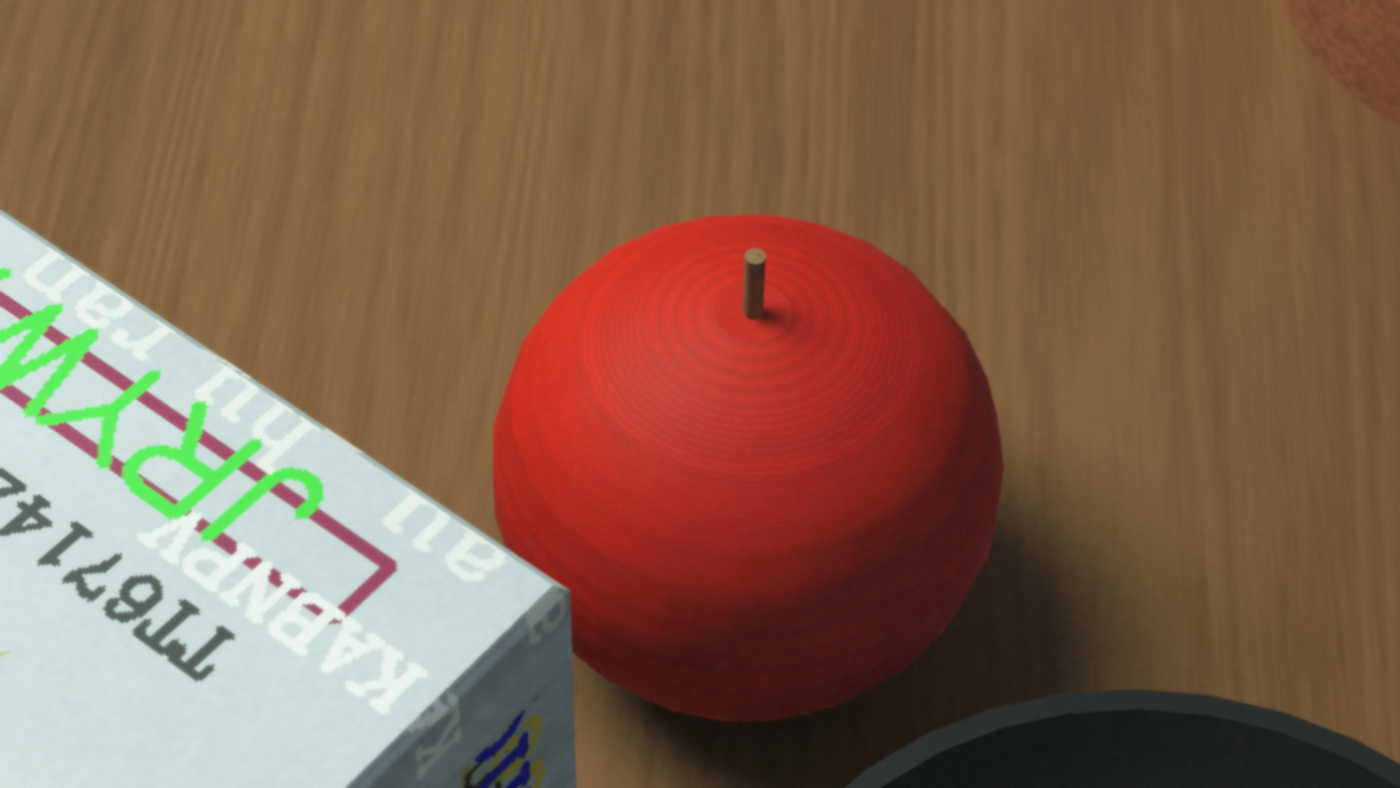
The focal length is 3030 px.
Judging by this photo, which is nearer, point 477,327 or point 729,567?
point 729,567

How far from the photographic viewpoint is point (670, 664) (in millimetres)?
372

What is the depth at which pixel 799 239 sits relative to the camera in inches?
14.97

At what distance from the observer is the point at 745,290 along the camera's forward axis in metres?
0.364

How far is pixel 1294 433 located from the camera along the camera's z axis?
0.436 meters

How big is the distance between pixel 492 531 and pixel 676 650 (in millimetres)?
61

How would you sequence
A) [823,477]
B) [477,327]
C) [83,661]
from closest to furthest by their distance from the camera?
[83,661]
[823,477]
[477,327]

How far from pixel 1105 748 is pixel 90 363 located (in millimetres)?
194

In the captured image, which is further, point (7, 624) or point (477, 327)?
point (477, 327)

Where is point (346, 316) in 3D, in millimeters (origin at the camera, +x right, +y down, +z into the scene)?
(-52, -11, 448)

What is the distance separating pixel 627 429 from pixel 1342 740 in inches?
3.76

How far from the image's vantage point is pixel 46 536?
20.2cm

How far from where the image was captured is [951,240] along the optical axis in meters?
0.459

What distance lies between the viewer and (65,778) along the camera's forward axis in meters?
0.190

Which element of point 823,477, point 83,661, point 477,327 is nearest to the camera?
point 83,661

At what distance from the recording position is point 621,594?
367 mm

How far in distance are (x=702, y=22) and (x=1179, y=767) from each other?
0.165 meters

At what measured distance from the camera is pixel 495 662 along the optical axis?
0.197m

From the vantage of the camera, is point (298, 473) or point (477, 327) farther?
point (477, 327)

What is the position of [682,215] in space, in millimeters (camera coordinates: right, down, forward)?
(-3, -27, 461)

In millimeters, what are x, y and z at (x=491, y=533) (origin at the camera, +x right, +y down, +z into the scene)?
(-29, 19, 423)

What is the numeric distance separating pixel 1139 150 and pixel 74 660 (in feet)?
0.988

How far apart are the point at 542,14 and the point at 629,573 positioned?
0.492ft
